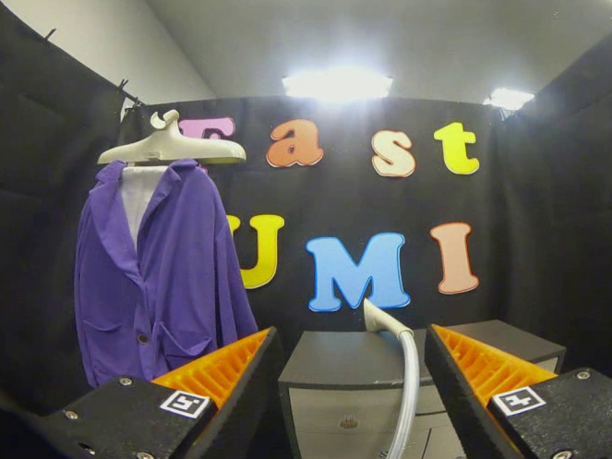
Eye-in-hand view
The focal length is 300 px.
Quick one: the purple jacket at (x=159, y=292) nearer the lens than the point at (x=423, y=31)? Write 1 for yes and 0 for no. 1
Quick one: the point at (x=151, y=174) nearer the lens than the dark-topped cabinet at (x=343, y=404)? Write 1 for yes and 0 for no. 0
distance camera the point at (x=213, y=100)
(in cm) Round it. 122 cm.
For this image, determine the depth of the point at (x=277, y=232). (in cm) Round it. 109 cm.
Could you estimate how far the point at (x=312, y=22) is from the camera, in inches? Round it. 79 in.
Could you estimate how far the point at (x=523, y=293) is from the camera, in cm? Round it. 78 cm.
